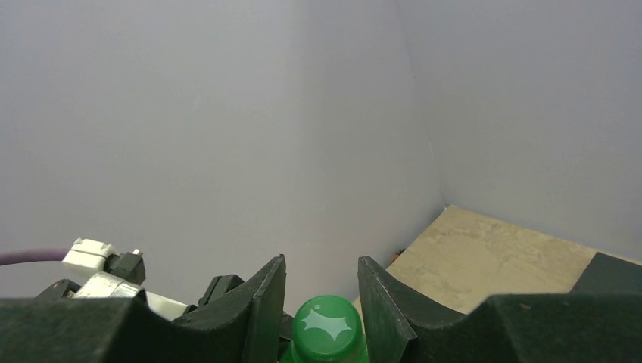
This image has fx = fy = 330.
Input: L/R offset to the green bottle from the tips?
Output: Right 0.3 cm
